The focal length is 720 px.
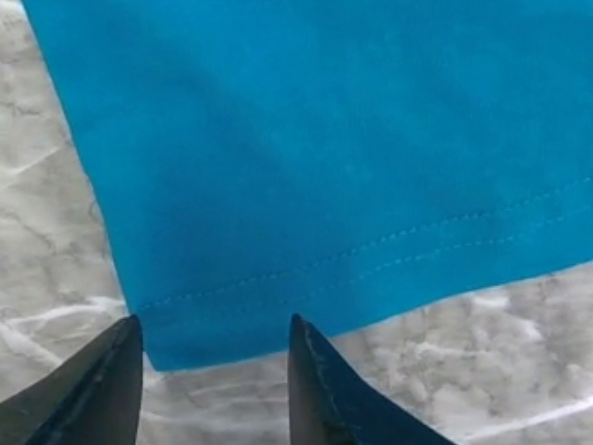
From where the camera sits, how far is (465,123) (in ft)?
0.467

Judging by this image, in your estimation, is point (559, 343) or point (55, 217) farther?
point (559, 343)

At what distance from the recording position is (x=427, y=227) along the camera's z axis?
153mm

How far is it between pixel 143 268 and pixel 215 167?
0.028m

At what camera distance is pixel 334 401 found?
97mm

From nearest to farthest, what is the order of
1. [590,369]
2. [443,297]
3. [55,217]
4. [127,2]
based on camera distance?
[127,2]
[55,217]
[443,297]
[590,369]

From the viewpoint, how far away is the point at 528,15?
0.436 ft

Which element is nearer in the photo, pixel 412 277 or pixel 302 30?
pixel 302 30

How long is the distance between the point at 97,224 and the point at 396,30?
69mm

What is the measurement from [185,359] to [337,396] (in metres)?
0.073

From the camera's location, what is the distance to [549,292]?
6.75 inches

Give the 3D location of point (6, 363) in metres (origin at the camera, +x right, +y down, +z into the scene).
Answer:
(-0.067, 0.033, 0.161)

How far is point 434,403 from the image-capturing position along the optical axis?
0.187 metres

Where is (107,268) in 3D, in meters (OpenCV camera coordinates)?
(-0.040, 0.010, 0.151)

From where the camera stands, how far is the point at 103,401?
105 millimetres

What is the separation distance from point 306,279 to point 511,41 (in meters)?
0.062

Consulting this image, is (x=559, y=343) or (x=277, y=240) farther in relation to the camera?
(x=559, y=343)

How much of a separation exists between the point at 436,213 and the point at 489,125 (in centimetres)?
2.1

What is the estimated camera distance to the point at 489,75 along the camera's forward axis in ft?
0.452

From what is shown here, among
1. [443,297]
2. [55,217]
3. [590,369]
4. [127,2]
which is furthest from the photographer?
[590,369]

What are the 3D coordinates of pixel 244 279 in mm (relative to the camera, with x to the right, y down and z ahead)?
(-11, 12, 155)

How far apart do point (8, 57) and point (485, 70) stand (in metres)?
0.087

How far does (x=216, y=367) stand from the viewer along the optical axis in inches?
6.68
